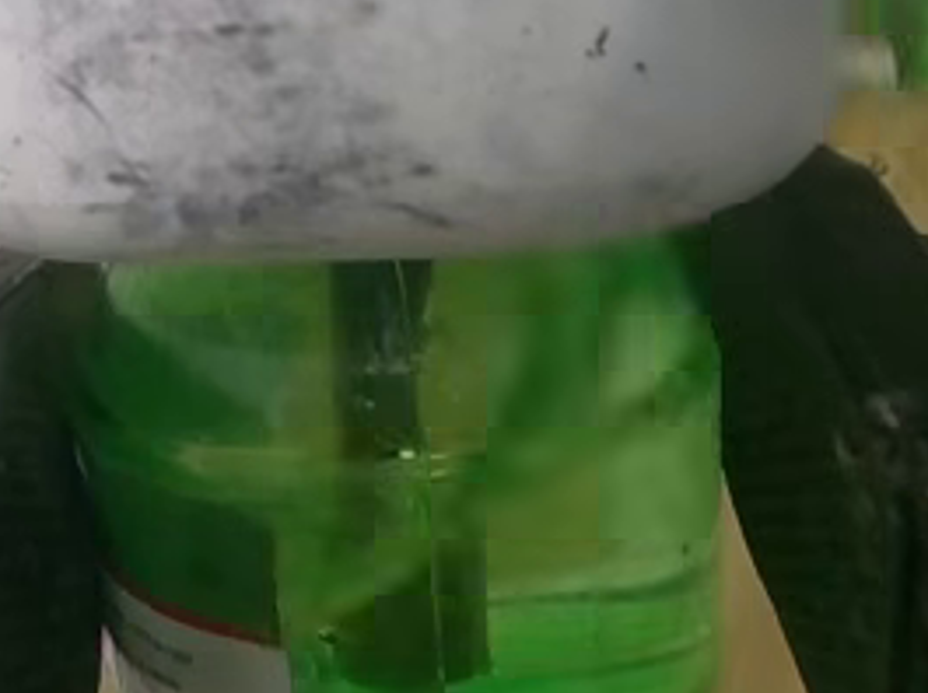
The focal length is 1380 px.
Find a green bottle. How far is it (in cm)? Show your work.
Position in the image: (400, 572)
Edges: (105, 563), (720, 525)
Apparent span = √((720 - 105)² + (563 - 525)²) = 616 px
Real span ≈ 3.7 cm
Distance = focal length · real span / apparent span = 1380 · 3.7 / 616 = 8.3 cm
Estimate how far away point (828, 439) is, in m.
0.068
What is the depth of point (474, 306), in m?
0.074
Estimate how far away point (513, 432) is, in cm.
7.7
